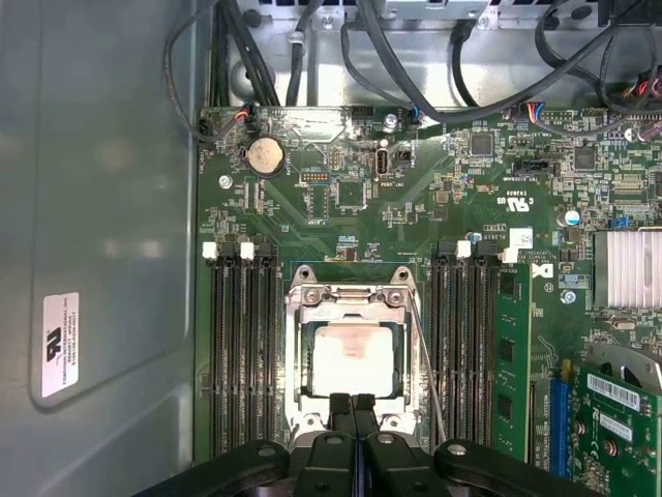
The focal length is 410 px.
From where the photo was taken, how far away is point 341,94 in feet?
0.819

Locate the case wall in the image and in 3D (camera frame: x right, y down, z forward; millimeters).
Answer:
(94, 238), at (-83, -5, 144)

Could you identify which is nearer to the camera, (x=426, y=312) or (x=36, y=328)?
(x=36, y=328)

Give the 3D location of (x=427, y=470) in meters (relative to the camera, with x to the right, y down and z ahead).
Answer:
(0.023, 0.051, 0.095)

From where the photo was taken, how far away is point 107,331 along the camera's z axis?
0.500 feet

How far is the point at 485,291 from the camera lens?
9.00 inches

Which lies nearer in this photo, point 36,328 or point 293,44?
point 36,328

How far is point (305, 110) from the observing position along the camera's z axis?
23.7 centimetres

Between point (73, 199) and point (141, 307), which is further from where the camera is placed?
point (141, 307)

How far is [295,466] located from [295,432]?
12.5cm

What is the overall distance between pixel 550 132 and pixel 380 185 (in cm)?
10.2

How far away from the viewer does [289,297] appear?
0.758 ft

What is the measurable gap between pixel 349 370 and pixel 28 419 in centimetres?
14.7

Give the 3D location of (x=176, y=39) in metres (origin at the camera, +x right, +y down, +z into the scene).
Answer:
(-0.078, -0.109, 0.209)

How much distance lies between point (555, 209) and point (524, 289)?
0.204ft

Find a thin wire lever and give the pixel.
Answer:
(426, 357)

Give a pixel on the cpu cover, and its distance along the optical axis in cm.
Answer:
(352, 300), 22.8 cm

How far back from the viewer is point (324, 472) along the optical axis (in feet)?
0.312

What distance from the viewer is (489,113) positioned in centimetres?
22.5

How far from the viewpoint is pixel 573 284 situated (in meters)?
0.229
